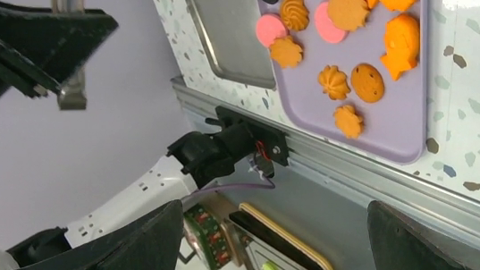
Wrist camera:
1. sideways offset the pink cookie at (329,32) vs gripper
(Unit: centimeters) Answer in JSON. Positive means right.
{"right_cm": 5.6}
2. In this picture, how far from the camera is the orange flower cookie at (285,50)? (Unit: centimeters) Answer in JSON.
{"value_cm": 42.8}
3. Along the approach vector, what's the offset from the TCP to the round chip cookie at (366,81)? (Unit: centimeters) Answer in JSON.
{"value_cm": 22.2}
4. In which lateral direction, left or right, does the orange flower cookie at (285,50) sit relative to the gripper? Answer in JSON.
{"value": "right"}
5. What is the depth gap between the gripper fingertips and the pink cookie at (329,32), along the approach direction only? (Unit: centimeters) Answer in JSON.
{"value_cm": 26.4}
6. Is the round chip cookie at (366,81) leftward or rightward of the gripper? Answer in JSON.
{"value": "right"}
